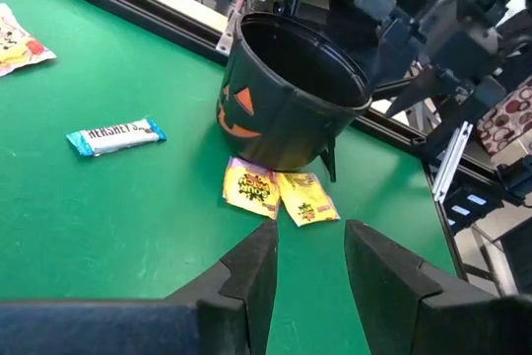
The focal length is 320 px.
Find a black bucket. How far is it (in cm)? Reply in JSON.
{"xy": [291, 99], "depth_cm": 31.0}
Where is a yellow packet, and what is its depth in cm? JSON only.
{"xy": [310, 208], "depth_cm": 40.2}
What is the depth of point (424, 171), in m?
0.615
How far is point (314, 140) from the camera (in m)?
0.358
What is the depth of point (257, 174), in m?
0.397
